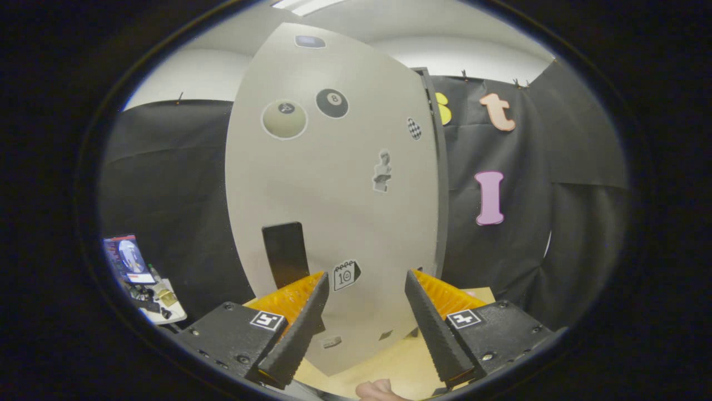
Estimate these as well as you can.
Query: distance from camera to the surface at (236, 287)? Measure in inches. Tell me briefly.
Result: The surface at (236, 287) appears at a camera distance of 34.9 inches.
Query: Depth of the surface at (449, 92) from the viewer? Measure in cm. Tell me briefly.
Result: The surface at (449, 92) appears at a camera distance of 71.7 centimetres.
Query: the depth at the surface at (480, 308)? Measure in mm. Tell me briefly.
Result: The camera sees the surface at (480, 308) at a depth of 72 millimetres.
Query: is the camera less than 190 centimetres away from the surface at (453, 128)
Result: yep
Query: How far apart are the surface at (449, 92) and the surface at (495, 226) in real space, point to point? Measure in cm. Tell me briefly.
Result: The distance from the surface at (449, 92) to the surface at (495, 226) is 86.7 centimetres.
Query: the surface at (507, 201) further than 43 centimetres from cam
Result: yep
